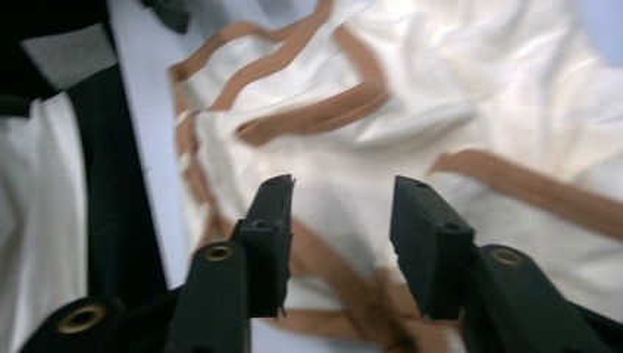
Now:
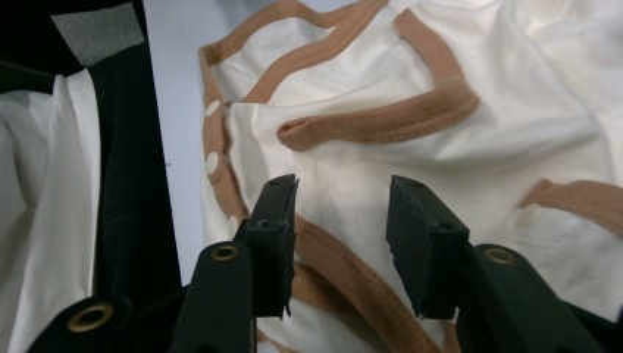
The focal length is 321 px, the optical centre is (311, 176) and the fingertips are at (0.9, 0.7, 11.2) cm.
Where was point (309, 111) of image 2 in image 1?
[263, 113]
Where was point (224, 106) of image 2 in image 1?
[191, 115]
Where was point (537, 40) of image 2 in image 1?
[438, 45]
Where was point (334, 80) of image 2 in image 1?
[284, 86]
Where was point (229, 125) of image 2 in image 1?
[198, 130]
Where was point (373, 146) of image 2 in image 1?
[312, 137]
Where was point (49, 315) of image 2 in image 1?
[40, 317]
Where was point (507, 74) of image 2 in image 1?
[415, 73]
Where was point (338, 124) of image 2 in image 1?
[284, 121]
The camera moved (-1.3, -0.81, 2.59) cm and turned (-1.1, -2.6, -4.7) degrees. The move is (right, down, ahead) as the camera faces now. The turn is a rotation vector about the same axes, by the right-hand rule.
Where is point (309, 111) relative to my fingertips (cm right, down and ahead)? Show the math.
Same point in image 1: (263, 113)
Lens distortion: small
Without the rotation = (263, 113) rotated by (1.1, 2.6, 4.7) degrees = (283, 104)
Shift in x = 283 − 309 = -26 px
Pixels from centre = 283 − 311 = -28 px
Depth = (focal length × move right − pixels from centre × move ahead) ÷ shift = (321 × (-1.3) − (-28) × 2.59) ÷ (-26) = (-417.3 − (-72.52)) ÷ (-26) = -344.78 ÷ (-26) = 13.3 cm
Right of the camera = (x − centre x) × depth ÷ focal length = (309 − 311) × 13.3 ÷ 321 = -0.1 cm
Down from the camera = (y − centre y) × depth ÷ focal length = (111 − 176) × 13.3 ÷ 321 = -2.7 cm
Offset = (right, down, depth) − fingertips = (-0.1, -2.7, 13.3) − (0.9, 0.7, 11.2) = (-1.0, -3.4, 2.1) cm
Would the fingertips close on that exact spot? no
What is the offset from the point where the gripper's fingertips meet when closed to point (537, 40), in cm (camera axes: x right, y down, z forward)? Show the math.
Same point in image 1: (438, 45)
Lens distortion: small
Without the rotation = (438, 45) rotated by (1.1, 2.6, 4.7) degrees = (467, 47)
Shift in x = 467 − 537 = -70 px
Pixels from centre = 467 − 311 = 156 px
Depth = (focal length × move right − pixels from centre × move ahead) ÷ shift = (321 × (-1.3) − 156 × 2.59) ÷ (-70) = (-417.3 − 404.04) ÷ (-70) = -821.34 ÷ (-70) = 11.7 cm
Right of the camera = (x − centre x) × depth ÷ focal length = (537 − 311) × 11.7 ÷ 321 = 8.2 cm
Down from the camera = (y − centre y) × depth ÷ focal length = (40 − 176) × 11.7 ÷ 321 = -5.0 cm
Offset = (right, down, depth) − fingertips = (8.2, -5.0, 11.7) − (0.9, 0.7, 11.2) = (7.3, -5.7, 0.5) cm
Would the fingertips close on that exact spot? no
